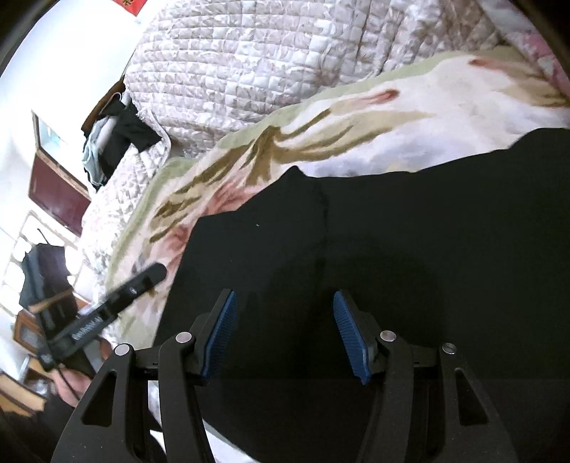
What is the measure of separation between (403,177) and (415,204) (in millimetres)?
26

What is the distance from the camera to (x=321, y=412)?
0.290 ft

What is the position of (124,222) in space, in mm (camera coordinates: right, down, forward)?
(-406, -41, 453)

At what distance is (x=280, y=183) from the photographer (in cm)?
20.6

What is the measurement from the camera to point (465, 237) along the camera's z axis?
8.3 cm

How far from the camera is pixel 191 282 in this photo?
202 mm

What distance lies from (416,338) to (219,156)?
0.433 m

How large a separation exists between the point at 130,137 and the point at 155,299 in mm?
535

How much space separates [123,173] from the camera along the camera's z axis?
482 millimetres

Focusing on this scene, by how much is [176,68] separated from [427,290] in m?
0.644

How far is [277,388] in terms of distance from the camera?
11.0cm

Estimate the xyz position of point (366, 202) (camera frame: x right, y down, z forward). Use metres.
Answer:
(0.056, -0.024, 0.138)

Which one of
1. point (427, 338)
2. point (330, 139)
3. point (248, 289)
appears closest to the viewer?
point (427, 338)

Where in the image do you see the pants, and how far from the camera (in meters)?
(428,232), 0.100 meters

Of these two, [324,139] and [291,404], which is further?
[324,139]

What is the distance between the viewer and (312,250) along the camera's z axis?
146mm

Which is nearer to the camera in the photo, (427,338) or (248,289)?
(427,338)

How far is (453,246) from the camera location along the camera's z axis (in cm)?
8.7
